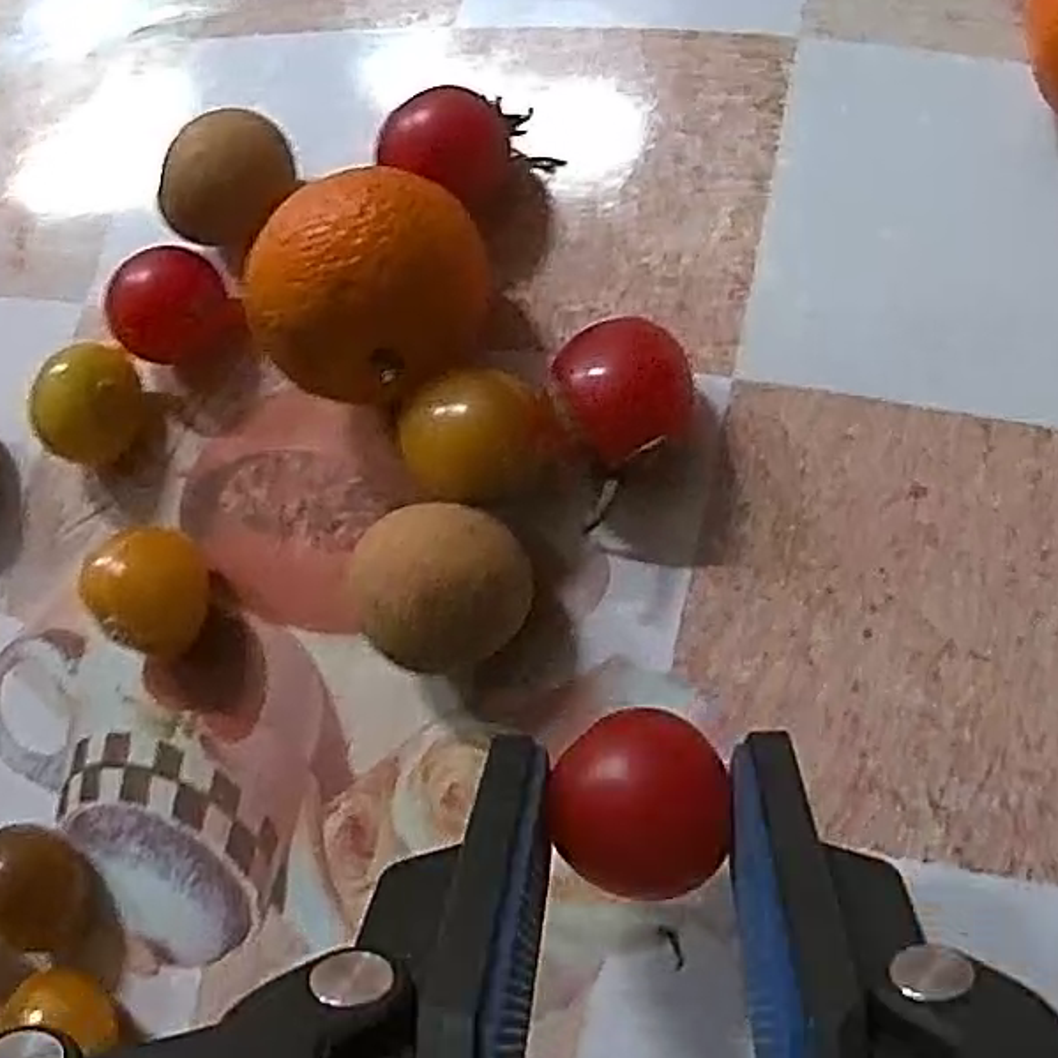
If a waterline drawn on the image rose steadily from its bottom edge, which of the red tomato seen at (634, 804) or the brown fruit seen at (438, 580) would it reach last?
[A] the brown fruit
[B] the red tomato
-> [A]
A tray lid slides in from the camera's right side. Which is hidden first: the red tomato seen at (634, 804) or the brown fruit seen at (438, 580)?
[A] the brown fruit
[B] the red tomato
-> [B]
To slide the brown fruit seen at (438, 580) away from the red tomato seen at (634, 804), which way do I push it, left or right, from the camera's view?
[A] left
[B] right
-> [A]
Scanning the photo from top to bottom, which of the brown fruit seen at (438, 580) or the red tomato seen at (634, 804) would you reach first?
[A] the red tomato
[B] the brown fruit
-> [B]
